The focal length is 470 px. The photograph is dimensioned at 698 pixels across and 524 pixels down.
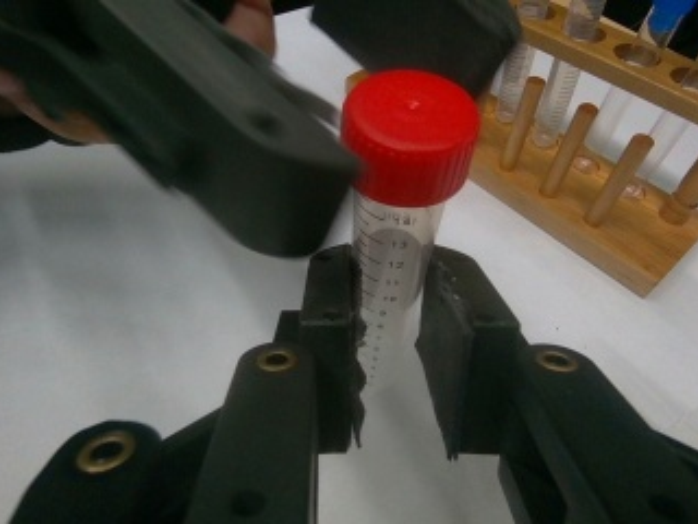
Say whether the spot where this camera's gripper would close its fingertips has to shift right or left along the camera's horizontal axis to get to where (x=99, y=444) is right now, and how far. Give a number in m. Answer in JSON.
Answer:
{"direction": "left", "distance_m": 0.037}

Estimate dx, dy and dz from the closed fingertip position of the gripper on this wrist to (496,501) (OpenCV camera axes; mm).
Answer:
(52, 87, 77)

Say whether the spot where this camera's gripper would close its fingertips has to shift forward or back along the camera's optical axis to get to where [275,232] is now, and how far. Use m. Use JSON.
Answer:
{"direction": "back", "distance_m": 0.051}

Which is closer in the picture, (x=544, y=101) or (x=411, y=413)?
(x=411, y=413)

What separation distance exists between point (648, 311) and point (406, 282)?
0.725ft

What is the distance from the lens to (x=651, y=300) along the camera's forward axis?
0.826 ft

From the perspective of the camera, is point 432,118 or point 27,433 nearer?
point 432,118

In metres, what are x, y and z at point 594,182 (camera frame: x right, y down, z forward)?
(0.146, -0.047, 0.283)

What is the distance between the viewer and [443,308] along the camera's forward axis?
0.277 feet

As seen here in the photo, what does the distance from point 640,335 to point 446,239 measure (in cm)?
10.9

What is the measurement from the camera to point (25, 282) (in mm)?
247

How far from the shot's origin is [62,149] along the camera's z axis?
0.311 meters

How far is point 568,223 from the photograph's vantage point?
10.41 inches

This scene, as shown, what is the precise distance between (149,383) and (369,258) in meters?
0.175

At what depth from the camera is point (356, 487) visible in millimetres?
191

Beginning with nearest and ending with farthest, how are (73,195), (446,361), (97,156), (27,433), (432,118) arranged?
(432,118) → (446,361) → (27,433) → (73,195) → (97,156)

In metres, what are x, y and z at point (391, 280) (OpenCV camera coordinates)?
(0.007, 0.003, 0.082)

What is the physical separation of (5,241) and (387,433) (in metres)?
0.236

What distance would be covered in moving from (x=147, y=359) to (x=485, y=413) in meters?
0.188

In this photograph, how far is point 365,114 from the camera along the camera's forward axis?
0.061 m

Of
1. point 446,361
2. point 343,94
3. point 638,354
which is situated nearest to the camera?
point 446,361

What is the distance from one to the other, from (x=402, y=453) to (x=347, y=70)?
294mm

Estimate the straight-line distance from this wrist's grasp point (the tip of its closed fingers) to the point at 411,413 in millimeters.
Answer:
116

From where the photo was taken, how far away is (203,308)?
0.788ft

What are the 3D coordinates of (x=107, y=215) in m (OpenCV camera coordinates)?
(-0.143, -0.028, 0.278)

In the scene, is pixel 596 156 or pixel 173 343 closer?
pixel 173 343

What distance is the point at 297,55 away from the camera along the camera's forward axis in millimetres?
389
